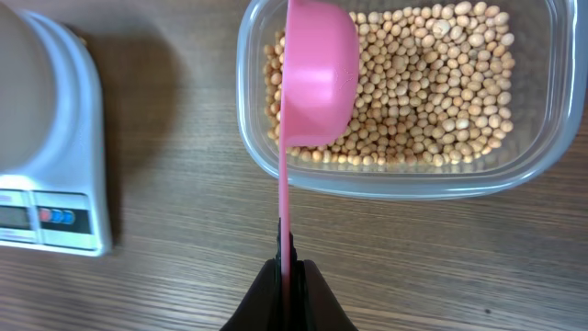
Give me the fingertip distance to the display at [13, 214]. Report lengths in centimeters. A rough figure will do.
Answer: 33 centimeters.
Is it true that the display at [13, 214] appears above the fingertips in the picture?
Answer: Yes.
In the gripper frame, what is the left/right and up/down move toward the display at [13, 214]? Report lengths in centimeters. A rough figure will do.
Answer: Left: 27 centimeters; down: 9 centimeters.
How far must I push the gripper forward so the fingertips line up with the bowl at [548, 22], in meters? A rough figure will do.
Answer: 0.08 meters.
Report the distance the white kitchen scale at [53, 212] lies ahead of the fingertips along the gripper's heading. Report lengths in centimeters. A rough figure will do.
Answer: 16 centimeters.
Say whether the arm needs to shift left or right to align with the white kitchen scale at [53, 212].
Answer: Left.
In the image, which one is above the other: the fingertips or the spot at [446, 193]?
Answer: The spot at [446, 193].
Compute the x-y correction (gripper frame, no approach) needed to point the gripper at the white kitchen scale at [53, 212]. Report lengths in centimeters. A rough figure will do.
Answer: Left: 22 centimeters; down: 8 centimeters.
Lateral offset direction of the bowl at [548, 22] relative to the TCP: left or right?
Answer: Right.
